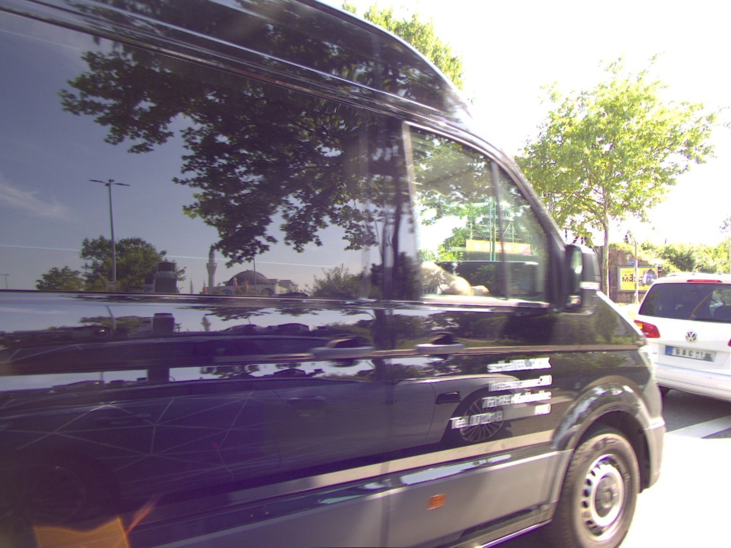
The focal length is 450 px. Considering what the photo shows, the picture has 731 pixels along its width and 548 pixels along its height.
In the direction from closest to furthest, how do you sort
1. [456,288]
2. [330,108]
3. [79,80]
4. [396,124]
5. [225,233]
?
1. [79,80]
2. [225,233]
3. [330,108]
4. [396,124]
5. [456,288]

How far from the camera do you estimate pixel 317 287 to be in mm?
1567

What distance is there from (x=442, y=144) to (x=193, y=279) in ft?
4.18

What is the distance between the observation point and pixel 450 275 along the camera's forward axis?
80.5 inches

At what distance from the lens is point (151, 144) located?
4.23ft

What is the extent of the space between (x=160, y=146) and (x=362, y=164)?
2.20 feet

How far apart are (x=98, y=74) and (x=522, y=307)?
1.95 metres

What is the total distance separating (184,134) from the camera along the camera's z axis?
4.58 ft

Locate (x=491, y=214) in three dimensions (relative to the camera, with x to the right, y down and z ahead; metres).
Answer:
(0.57, -0.26, 2.02)

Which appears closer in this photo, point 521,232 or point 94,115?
point 94,115

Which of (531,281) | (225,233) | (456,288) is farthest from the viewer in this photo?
(531,281)

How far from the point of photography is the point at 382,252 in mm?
1699

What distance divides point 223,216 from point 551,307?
4.83 feet

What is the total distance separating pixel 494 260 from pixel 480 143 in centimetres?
53

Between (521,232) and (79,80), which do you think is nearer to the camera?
(79,80)

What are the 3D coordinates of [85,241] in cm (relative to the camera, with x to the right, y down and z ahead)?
(-77, -9, 124)

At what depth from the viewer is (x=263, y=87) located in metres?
1.59

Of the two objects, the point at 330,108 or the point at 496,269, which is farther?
the point at 496,269

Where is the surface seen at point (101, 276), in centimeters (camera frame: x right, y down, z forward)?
(-75, 1, 128)

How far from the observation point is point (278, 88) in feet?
5.23

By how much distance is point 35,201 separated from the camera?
1151mm

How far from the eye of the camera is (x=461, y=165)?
2.41 meters

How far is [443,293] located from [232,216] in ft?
2.92
